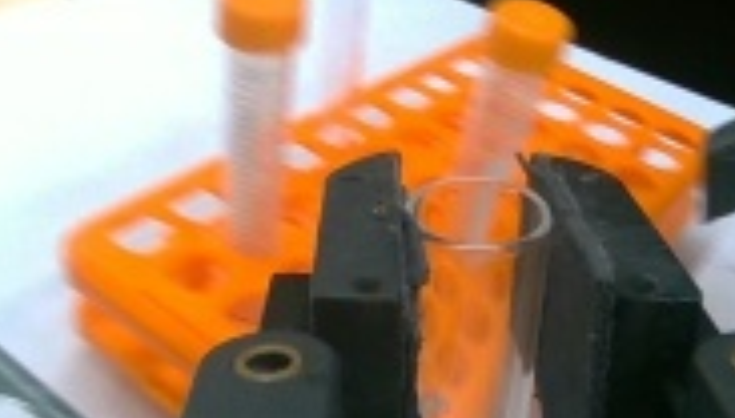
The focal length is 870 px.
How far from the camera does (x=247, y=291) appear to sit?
243 mm

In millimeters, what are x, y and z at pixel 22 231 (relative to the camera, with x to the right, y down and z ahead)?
(-127, 8, 322)

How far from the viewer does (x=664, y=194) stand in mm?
321

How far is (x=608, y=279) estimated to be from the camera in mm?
80

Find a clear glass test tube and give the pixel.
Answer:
(471, 415)

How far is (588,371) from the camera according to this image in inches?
3.18

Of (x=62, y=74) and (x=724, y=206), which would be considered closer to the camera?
(x=724, y=206)

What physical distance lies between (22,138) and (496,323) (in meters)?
0.32

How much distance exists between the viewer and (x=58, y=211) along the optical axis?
335 millimetres

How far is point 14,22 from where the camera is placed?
0.45 meters

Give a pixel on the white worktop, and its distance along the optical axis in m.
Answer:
(10, 114), 0.382 m

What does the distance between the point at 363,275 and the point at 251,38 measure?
13.0 cm

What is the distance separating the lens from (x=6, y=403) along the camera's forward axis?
17.0 cm

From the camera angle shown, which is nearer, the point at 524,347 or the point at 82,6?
the point at 524,347

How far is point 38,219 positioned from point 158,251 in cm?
10.2

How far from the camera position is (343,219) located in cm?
9.6

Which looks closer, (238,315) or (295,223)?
(238,315)

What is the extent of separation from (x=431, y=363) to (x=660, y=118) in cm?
30.2

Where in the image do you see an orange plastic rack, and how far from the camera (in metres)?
[190, 263], 0.252 metres

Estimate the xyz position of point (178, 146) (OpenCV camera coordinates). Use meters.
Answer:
(-0.082, -0.027, 0.384)
